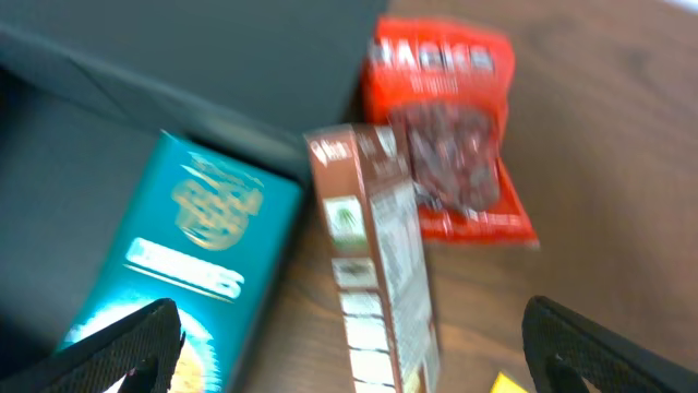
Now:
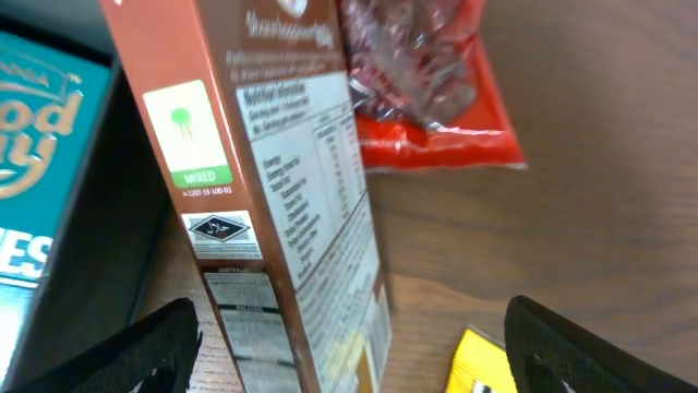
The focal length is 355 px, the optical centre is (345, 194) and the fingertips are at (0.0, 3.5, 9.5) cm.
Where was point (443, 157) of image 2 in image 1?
[477, 236]
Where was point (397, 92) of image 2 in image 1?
[444, 191]
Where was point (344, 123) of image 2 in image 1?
[412, 215]
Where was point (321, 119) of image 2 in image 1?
[402, 213]
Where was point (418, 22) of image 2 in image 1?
[458, 148]
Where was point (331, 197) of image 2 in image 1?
[406, 258]
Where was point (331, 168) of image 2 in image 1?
[406, 241]
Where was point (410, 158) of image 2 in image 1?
[454, 236]
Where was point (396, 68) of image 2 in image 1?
[444, 176]
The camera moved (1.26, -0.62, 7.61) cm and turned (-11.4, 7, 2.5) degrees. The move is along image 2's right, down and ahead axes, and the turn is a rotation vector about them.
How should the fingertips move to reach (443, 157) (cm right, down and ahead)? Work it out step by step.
Match in image 1: (477, 236)
Lens distortion: small, but there's too little parallax to triangulate reliably
Depth: about 15.4 cm
Right of the camera = (x - centre x) * depth / focal length = (443 - 345) * 15.4 / 355 = 4.3 cm
Down from the camera = (y - centre y) * depth / focal length = (157 - 194) * 15.4 / 355 = -1.6 cm
From the fingertips = (right, down, depth) - fingertips = (4.3, -1.6, 15.4) - (0.0, 3.5, 9.5) = (4.3, -5.1, 5.9) cm
Between the fingers? no
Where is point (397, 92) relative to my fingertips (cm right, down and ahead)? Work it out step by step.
Match in image 1: (444, 191)
Lens distortion: small
With the camera's turn undone = (444, 191) rotated by (11.4, -7, -2.5) degrees = (398, 117)
Parallax in y = 117 - 92 = 25 px
Pixels from centre = 117 - 194 = -77 px
Depth = (focal length * move down - pixels from centre * move ahead) / parallax = (355 * (-0.62) - (-77) * 7.61) / 25 = (-220.1 - (-585.97)) / 25 = 365.87 / 25 = 14.6 cm
Right of the camera = (x - centre x) * depth / focal length = (397 - 345) * 14.6 / 355 = 2.1 cm
Down from the camera = (y - centre y) * depth / focal length = (92 - 194) * 14.6 / 355 = -4.2 cm
From the fingertips = (right, down, depth) - fingertips = (2.1, -4.2, 14.6) - (0.0, 3.5, 9.5) = (2.1, -7.7, 5.1) cm
Between the fingers? no
